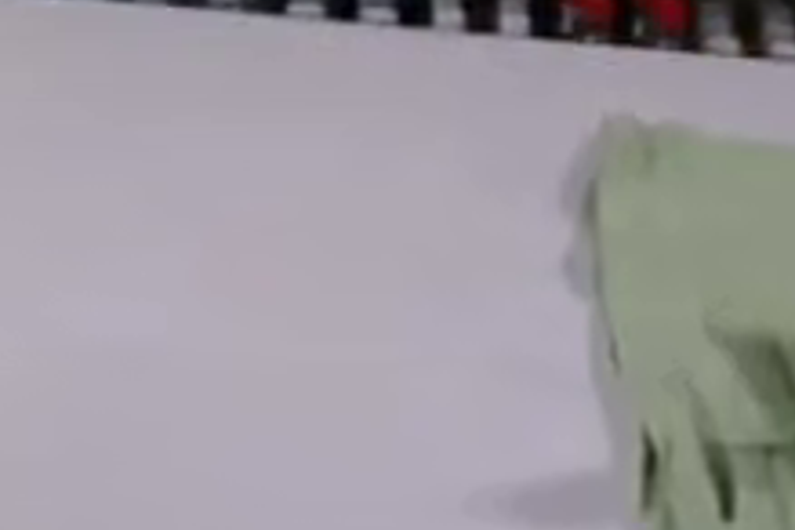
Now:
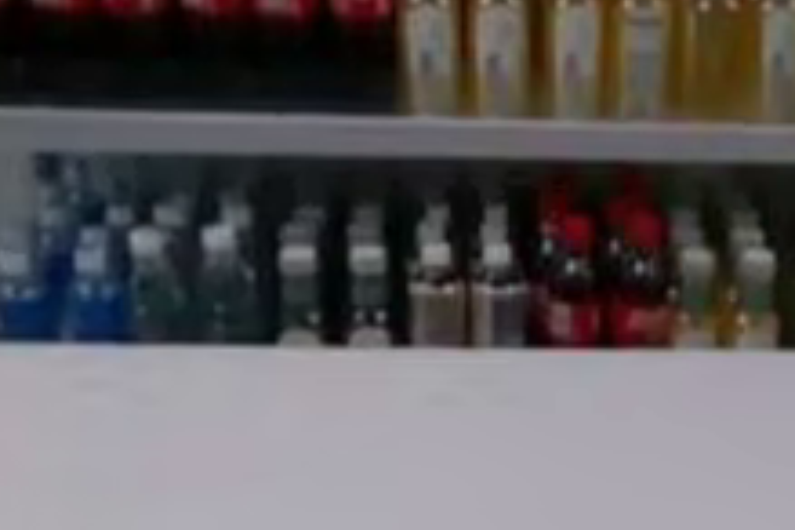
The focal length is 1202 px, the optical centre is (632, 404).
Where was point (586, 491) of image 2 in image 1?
[535, 162]
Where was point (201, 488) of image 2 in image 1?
[121, 123]
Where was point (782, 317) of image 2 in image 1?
out of view
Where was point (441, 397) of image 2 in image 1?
[395, 70]
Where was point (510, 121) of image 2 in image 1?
out of view
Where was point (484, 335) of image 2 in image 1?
hidden
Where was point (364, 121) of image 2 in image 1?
out of view
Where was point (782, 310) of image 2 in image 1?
out of view
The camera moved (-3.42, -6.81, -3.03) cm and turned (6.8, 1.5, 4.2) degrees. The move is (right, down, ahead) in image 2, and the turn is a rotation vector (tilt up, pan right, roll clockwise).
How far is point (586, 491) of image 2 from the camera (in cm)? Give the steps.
In image 1: (535, 162)
Lens distortion: small
Without the rotation = (535, 162) rotated by (-6.8, -1.5, -4.2) degrees = (493, 316)
Shift in y = 316 - 491 = -175 px
Pixels from centre = 316 - 404 = -88 px
Depth = (focal length * move down - pixels from centre * move ahead) / shift = (1202 * (-6.81) - (-88) * (-3.03)) / (-175) = (-8185.62 - 266.64) / (-175) = -8452.26 / (-175) = 48.3 cm
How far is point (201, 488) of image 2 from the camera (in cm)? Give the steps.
In image 1: (121, 123)
Lens distortion: small
Without the rotation = (121, 123) rotated by (-6.8, -1.5, -4.2) degrees = (79, 306)
Shift in y = 306 - 488 = -182 px
Pixels from centre = 306 - 404 = -98 px
Depth = (focal length * move down - pixels from centre * move ahead) / shift = (1202 * (-6.81) - (-98) * (-3.03)) / (-182) = (-8185.62 - 296.94) / (-182) = -8482.56 / (-182) = 46.6 cm
